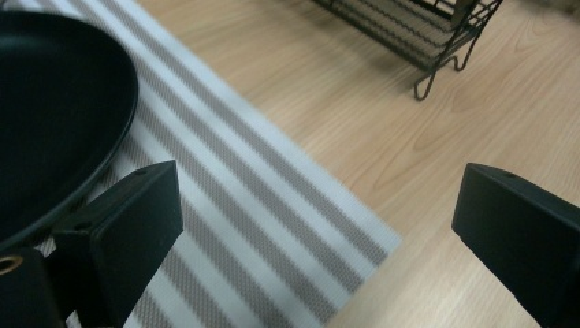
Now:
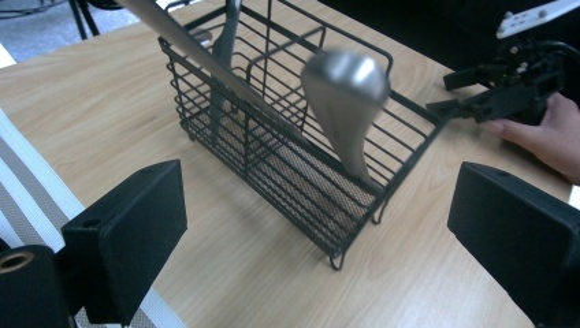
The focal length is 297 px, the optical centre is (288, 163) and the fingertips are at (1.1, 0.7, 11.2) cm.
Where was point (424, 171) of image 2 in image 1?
[510, 35]
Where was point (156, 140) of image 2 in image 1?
out of view
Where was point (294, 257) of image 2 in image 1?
[377, 87]
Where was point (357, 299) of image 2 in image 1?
[441, 127]
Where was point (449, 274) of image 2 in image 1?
[539, 116]
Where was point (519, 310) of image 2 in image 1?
out of view
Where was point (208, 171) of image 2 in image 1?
[287, 17]
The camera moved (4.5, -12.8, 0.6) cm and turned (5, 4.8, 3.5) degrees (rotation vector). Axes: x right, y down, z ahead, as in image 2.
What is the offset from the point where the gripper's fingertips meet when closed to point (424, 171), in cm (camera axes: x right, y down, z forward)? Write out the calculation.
In image 1: (510, 35)
Lens distortion: small
Corrected for the turn = (510, 35) rotated by (-5, -4.8, -3.5) degrees = (460, 59)
Disparity in y = 59 − 171 = -112 px
Pixels from centre = 59 − 163 = -104 px
Depth = (focal length × move down − pixels from centre × move ahead) ÷ disparity = (297 × (-12.8) − (-104) × 0.6) ÷ (-112) = (-3801.6 − (-62.4)) ÷ (-112) = -3739.2 ÷ (-112) = 33.4 cm
Right of the camera = (x − centre x) × depth ÷ focal length = (424 − 288) × 33.4 ÷ 297 = 15.3 cm
Down from the camera = (y − centre y) × depth ÷ focal length = (171 − 163) × 33.4 ÷ 297 = 0.9 cm
Offset = (right, down, depth) − fingertips = (15.3, 0.9, 33.4) − (1.1, 0.7, 11.2) = (14.2, 0.2, 22.2) cm
Would closing now pinch that exact spot? no
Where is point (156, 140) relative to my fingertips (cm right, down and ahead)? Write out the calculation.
In image 1: out of view, so can't triangulate
Depth ≈ 31.6 cm
Right of the camera = (x − centre x) × depth ÷ focal length = (156 − 288) × 31.6 ÷ 297 = -14.0 cm
Down from the camera = (y − centre y) × depth ÷ focal length = (140 − 163) × 31.6 ÷ 297 = -2.4 cm
Offset = (right, down, depth) − fingertips = (-14.0, -2.4, 31.6) − (1.1, 0.7, 11.2) = (-15.1, -3.1, 20.4) cm
Would closing now pinch that exact spot? no
